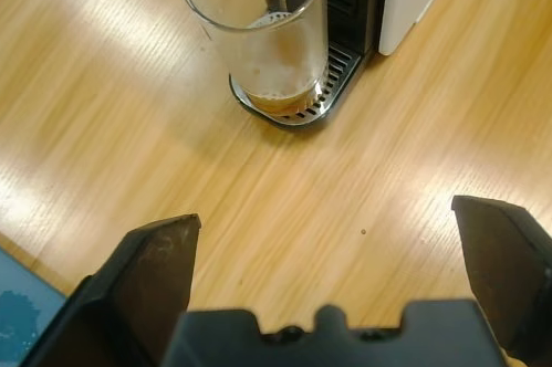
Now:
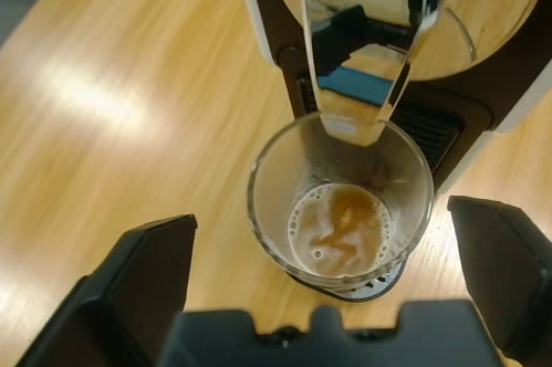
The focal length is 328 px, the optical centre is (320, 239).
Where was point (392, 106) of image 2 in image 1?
out of view
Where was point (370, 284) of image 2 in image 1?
[302, 116]
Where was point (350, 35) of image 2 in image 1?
out of view
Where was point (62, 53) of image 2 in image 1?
out of view
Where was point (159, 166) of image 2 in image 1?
[148, 9]
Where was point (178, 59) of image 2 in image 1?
out of view
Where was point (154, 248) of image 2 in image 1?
on the gripper
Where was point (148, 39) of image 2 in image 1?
out of view
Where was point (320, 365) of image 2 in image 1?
on the gripper
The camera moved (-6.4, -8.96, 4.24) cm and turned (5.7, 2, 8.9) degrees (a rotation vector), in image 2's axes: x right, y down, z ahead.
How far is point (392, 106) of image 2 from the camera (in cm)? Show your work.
Same point in image 1: out of view, so can't triangulate
Depth ≈ 8.8 cm
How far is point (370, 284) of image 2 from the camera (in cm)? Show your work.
Same point in image 1: (302, 116)
Lens distortion: small
Corrected for the turn = (302, 116) rotated by (-5.7, -2, -8.9) degrees = (275, 156)
Shift in y = 156 - 284 = -128 px
Pixels from centre = 156 - 239 = -83 px
Depth = (focal length × move down - pixels from centre × move ahead) / shift = (328 × (-8.96) - (-83) × 4.24) / (-128) = (-2938.88 - (-351.92)) / (-128) = -2586.96 / (-128) = 20.2 cm
